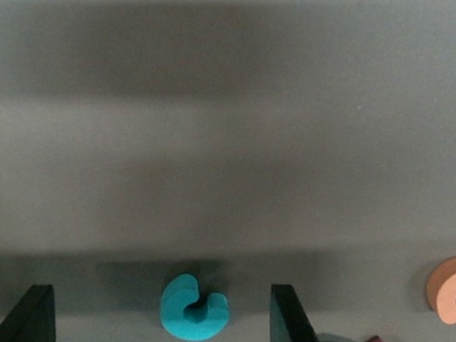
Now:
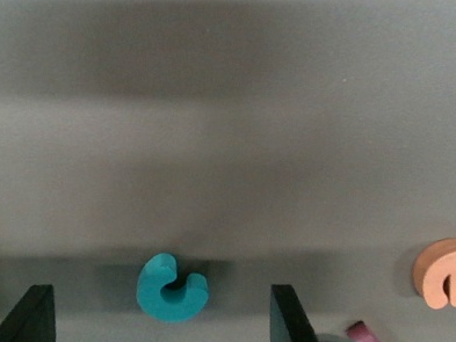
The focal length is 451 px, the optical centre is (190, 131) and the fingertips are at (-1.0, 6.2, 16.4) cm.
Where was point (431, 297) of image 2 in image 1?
[444, 313]
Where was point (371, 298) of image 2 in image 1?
[385, 312]
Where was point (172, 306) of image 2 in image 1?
[194, 325]
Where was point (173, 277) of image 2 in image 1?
[195, 298]
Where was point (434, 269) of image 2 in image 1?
[447, 286]
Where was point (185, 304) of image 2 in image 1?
[206, 323]
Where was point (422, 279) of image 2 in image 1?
[436, 296]
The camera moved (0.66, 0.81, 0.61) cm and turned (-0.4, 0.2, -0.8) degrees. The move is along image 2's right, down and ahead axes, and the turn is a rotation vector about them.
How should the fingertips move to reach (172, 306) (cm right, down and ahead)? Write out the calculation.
Match in image 1: (194, 325)
Lens distortion: small
With the camera's turn undone = (194, 325) rotated by (0.4, -0.2, 0.8) degrees = (190, 321)
Parallax in x = 190 - 172 = 18 px
Pixels from centre = 190 - 190 = 0 px
Depth = (focal length × move right - pixels from centre × move ahead) / parallax = (451 × 0.66 - 0 × 0.61) / 18 = (297.66 - 0) / 18 = 297.66 / 18 = 16.5 cm
Right of the camera = (x - centre x) × depth / focal length = (172 - 190) × 16.5 / 451 = -0.7 cm
Down from the camera = (y - centre y) × depth / focal length = (306 - 131) × 16.5 / 451 = 6.4 cm
From the fingertips = (right, down, depth) - fingertips = (-0.7, 6.4, 16.5) - (-1.0, 6.2, 16.4) = (0.3, 0.2, 0.1) cm
If I closed now, would that point be between the fingertips? yes
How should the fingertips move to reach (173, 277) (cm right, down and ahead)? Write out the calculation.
Match in image 1: (195, 298)
Lens distortion: small
With the camera's turn undone = (195, 298) rotated by (0.4, -0.2, 0.8) degrees = (191, 294)
Parallax in x = 191 - 173 = 18 px
Pixels from centre = 191 - 190 = 1 px
Depth = (focal length × move right - pixels from centre × move ahead) / parallax = (451 × 0.66 - 1 × 0.61) / 18 = (297.66 - 0.61) / 18 = 297.05 / 18 = 16.5 cm
Right of the camera = (x - centre x) × depth / focal length = (173 - 190) × 16.5 / 451 = -0.6 cm
Down from the camera = (y - centre y) × depth / focal length = (277 - 131) × 16.5 / 451 = 5.3 cm
From the fingertips = (right, down, depth) - fingertips = (-0.6, 5.3, 16.5) - (-1.0, 6.2, 16.4) = (0.4, -0.9, 0.1) cm
If I closed now, would that point be between the fingertips? yes
